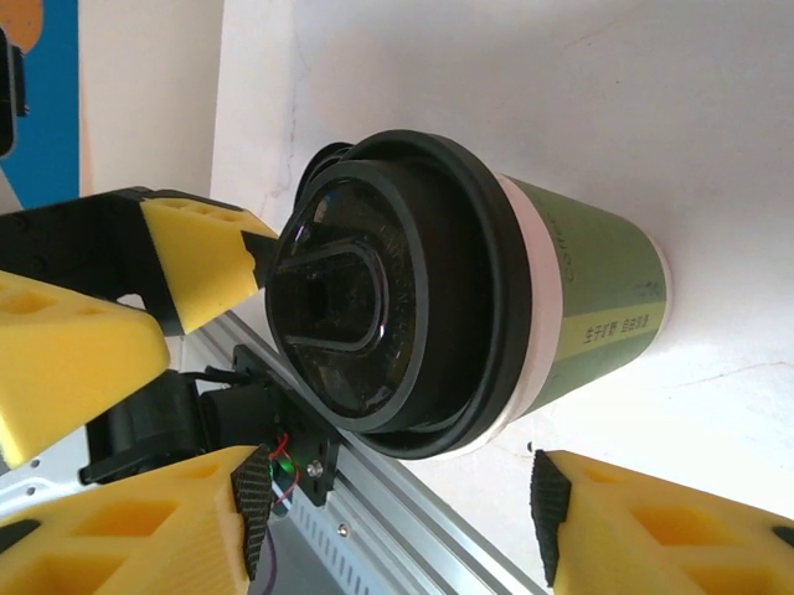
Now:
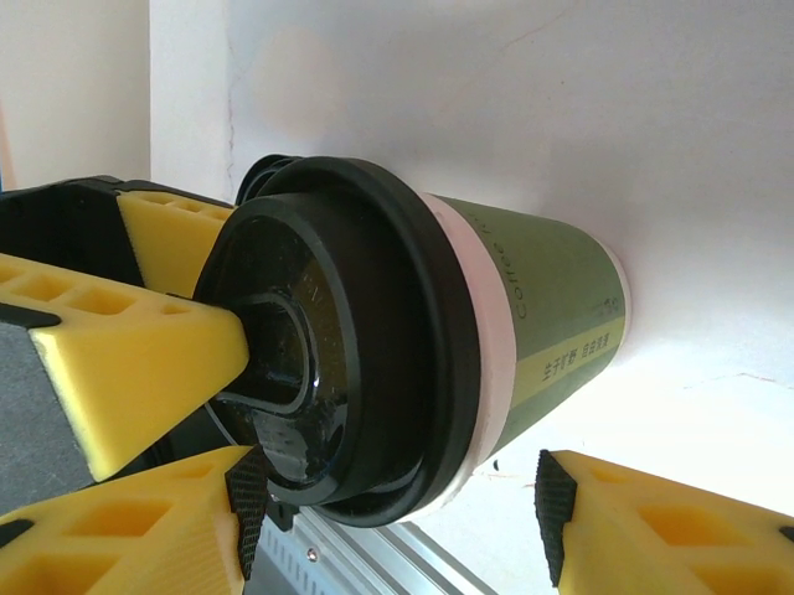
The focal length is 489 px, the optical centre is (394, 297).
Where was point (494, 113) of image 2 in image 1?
[549, 111]
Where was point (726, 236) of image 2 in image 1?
[770, 231]
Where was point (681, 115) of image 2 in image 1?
[732, 115]
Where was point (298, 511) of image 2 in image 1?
[332, 488]
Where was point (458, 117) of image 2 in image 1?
[514, 114]
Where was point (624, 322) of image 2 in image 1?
[664, 310]
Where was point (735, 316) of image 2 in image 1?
[774, 308]
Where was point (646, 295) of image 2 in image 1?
[688, 286]
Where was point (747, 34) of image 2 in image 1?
out of view
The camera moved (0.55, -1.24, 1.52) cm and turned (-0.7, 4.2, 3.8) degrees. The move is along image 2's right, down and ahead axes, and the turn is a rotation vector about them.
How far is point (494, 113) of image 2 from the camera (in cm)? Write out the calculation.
Match in image 1: (549, 111)
Lens distortion: small
Without the rotation = (549, 111) rotated by (0.7, -4.2, -3.8) degrees = (498, 99)
Disparity in y = 99 - 113 = -14 px
Pixels from centre = 99 - 297 = -198 px
Depth = (focal length * move down - pixels from centre * move ahead) / disparity = (489 * (-1.24) - (-198) * 1.52) / (-14) = (-606.36 - (-300.96)) / (-14) = -305.4 / (-14) = 21.8 cm
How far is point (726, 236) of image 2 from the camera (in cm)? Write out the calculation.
Match in image 1: (770, 231)
Lens distortion: small
Without the rotation = (770, 231) rotated by (0.7, -4.2, -3.8) degrees = (712, 206)
Disparity in y = 206 - 236 = -30 px
Pixels from centre = 206 - 297 = -91 px
Depth = (focal length * move down - pixels from centre * move ahead) / disparity = (489 * (-1.24) - (-91) * 1.52) / (-30) = (-606.36 - (-138.32)) / (-30) = -468.04 / (-30) = 15.6 cm
